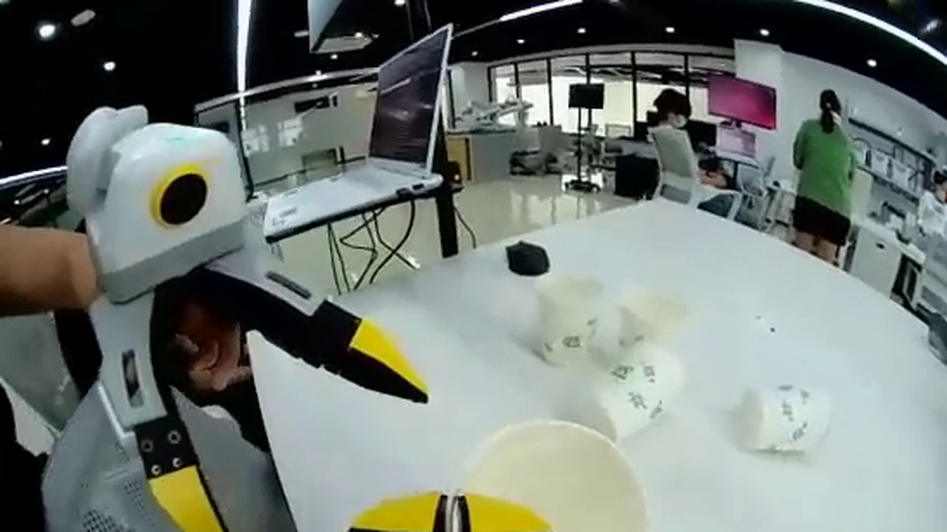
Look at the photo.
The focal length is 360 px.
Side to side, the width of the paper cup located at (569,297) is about 0.055 m.
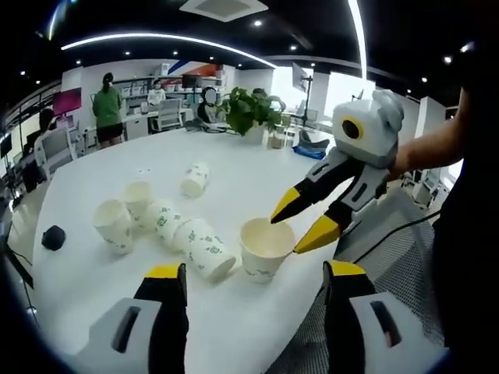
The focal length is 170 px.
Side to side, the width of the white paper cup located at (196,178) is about 0.057 m.
